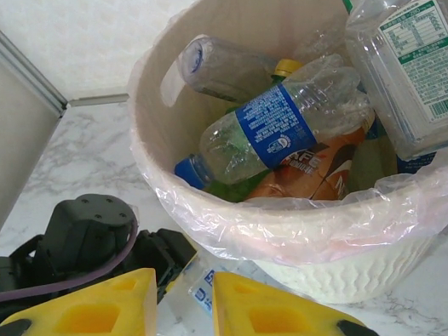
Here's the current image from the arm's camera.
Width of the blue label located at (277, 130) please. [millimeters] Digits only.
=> 41
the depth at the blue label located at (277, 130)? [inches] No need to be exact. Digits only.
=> 10
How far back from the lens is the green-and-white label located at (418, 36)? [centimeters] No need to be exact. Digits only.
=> 20
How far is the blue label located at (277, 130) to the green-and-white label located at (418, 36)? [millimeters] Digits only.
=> 100
